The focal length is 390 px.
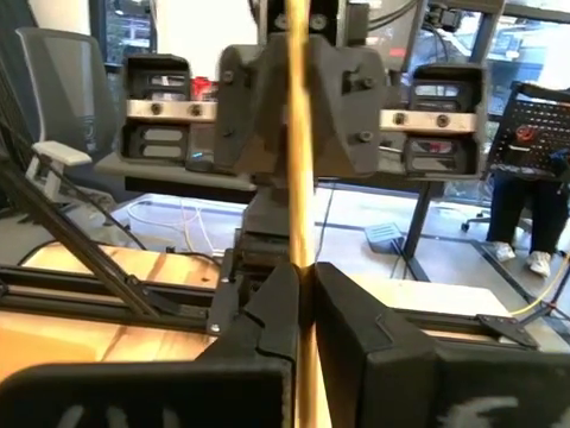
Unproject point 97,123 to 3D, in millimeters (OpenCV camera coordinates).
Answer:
(-965, -468, 1937)

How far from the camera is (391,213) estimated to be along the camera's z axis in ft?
10.730

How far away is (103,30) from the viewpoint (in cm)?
291.9

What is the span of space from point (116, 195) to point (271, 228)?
54.57 inches

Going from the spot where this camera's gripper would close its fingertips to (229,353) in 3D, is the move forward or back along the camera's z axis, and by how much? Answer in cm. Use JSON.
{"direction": "back", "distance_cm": 5.1}

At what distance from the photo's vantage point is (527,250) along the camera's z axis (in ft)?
9.656

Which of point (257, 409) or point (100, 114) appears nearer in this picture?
point (257, 409)

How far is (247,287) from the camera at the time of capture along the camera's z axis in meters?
0.496

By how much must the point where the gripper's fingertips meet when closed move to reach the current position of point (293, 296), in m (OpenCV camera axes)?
(-0.004, -0.001, -0.028)

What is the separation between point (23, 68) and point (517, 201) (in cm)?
337.8

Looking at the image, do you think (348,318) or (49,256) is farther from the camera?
(49,256)

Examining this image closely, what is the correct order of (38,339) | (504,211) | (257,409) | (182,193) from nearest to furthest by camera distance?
(257,409), (38,339), (182,193), (504,211)

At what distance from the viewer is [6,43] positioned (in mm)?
2143

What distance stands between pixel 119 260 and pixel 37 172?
4.199 feet

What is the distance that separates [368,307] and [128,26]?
3.415 metres

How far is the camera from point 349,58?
0.173m

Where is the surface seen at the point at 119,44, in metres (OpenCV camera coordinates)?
(-1.304, -1.329, 2.956)

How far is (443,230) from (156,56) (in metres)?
3.240

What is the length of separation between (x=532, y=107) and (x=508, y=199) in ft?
3.790

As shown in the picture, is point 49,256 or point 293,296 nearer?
point 293,296

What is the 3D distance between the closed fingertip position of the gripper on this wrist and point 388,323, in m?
0.042

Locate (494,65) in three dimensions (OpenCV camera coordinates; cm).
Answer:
(172.2, -121.8, 322.9)

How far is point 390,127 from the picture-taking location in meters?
0.194

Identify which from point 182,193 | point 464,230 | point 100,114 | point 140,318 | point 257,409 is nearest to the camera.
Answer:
point 257,409

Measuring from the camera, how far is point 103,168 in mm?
803

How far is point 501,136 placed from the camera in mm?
1911

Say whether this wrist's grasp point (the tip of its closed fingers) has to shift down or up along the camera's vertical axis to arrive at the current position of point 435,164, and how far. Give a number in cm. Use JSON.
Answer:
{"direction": "up", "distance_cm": 4.4}
